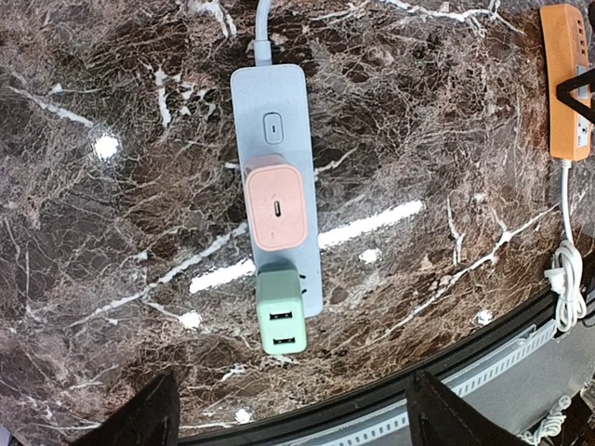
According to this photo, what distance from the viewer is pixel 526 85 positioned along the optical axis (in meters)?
0.227

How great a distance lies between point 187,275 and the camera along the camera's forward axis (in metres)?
0.231

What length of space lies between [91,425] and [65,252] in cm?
22.9

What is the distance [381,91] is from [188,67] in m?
0.135

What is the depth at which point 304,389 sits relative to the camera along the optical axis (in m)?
0.293

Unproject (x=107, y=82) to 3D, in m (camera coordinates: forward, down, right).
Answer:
(0.176, -0.095, -0.122)

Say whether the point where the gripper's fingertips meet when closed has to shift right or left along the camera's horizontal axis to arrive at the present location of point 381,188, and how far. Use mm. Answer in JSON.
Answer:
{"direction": "right", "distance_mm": 67}

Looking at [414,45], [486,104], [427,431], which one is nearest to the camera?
[427,431]

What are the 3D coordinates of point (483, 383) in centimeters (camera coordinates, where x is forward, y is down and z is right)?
(35.8, 22.7, 27.7)

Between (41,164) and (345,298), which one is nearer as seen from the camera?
(41,164)

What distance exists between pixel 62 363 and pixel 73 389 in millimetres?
39

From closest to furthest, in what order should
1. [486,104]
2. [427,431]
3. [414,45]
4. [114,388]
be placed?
[427,431], [414,45], [486,104], [114,388]

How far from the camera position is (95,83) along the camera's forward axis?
0.570 feet

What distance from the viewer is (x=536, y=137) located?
0.248 m

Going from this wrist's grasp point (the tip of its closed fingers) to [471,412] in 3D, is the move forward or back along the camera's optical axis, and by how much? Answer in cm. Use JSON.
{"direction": "back", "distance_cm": 3.0}

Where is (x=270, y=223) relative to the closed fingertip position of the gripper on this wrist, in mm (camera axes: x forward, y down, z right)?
(62, -54, -12)

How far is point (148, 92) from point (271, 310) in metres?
0.158

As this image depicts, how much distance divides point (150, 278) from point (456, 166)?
263mm

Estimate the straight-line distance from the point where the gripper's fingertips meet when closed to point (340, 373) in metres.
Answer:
0.228

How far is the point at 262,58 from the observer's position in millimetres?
174

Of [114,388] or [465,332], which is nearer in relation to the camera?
[114,388]

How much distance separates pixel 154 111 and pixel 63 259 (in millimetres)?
137

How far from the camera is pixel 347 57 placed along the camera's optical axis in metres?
0.198

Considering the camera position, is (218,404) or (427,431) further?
(218,404)

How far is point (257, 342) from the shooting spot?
263 millimetres

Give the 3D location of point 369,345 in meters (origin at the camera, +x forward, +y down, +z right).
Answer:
(0.287, 0.117, 0.077)

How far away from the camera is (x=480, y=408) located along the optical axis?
1.269ft
